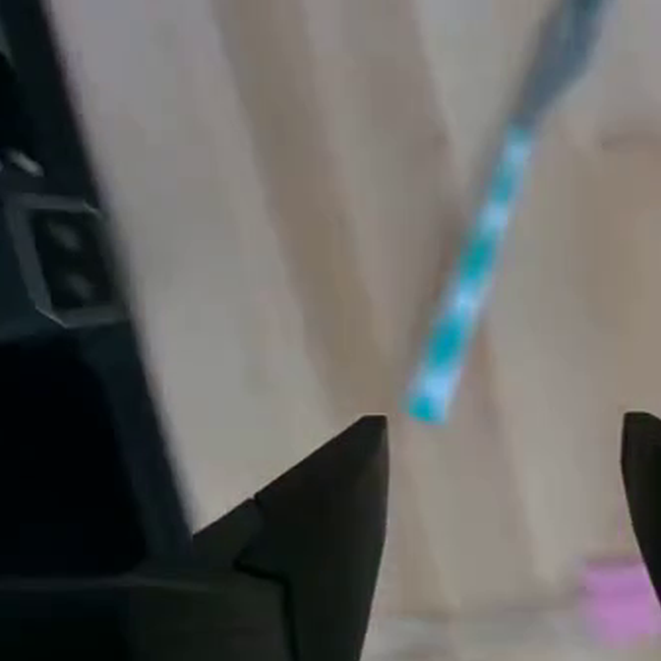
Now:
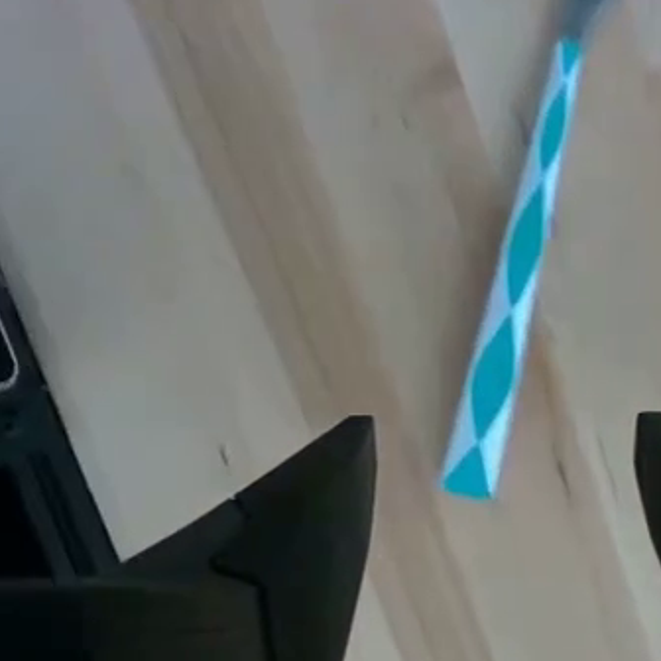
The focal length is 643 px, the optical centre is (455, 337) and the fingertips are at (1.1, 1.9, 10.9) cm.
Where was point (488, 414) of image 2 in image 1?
[441, 363]
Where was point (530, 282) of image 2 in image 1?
[478, 281]
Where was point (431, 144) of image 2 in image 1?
[424, 183]
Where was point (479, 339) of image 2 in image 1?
[438, 312]
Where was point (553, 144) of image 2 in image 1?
[506, 195]
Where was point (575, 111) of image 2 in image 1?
[521, 172]
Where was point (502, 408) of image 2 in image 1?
[452, 363]
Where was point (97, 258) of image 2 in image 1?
[178, 220]
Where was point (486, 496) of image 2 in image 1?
[435, 419]
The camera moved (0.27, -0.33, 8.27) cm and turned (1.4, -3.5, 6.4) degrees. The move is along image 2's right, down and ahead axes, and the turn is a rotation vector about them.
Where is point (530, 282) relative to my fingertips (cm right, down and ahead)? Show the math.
Match in image 1: (478, 281)
Lens distortion: small
With the camera's turn undone = (478, 281) rotated by (-1.4, 3.5, -6.4) degrees = (512, 292)
Disparity in x = 512 − 530 = -18 px
Pixels from centre = 512 − 455 = 57 px
Depth = (focal length × move right − pixels from centre × move ahead) / disparity = (643 × 0.27 − 57 × 8.27) / (-18) = (173.61 − 471.39) / (-18) = -297.78 / (-18) = 16.5 cm
Right of the camera = (x − centre x) × depth / focal length = (530 − 455) × 16.5 / 643 = 1.9 cm
Down from the camera = (y − centre y) × depth / focal length = (282 − 337) × 16.5 / 643 = -1.4 cm
Offset = (right, down, depth) − fingertips = (1.9, -1.4, 16.5) − (1.1, 1.9, 10.9) = (0.8, -3.3, 5.6) cm
Is that point where the fingertips would close? no
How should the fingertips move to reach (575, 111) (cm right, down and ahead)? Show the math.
Match in image 1: (521, 172)
Lens distortion: small
With the camera's turn undone = (521, 172) rotated by (-1.4, 3.5, -6.4) degrees = (542, 179)
Disparity in y = 179 − 111 = 68 px
Pixels from centre = 179 − 337 = -158 px
Depth = (focal length × move down − pixels from centre × move ahead) / disparity = (643 × (-0.33) − (-158) × 8.27) / 68 = (-212.19 − (-1306.66)) / 68 = 1094.47 / 68 = 16.1 cm
Right of the camera = (x − centre x) × depth / focal length = (575 − 455) × 16.1 / 643 = 3.0 cm
Down from the camera = (y − centre y) × depth / focal length = (111 − 337) × 16.1 / 643 = -5.7 cm
Offset = (right, down, depth) − fingertips = (3.0, -5.7, 16.1) − (1.1, 1.9, 10.9) = (1.9, -7.6, 5.2) cm
Is that point where the fingertips would close? no
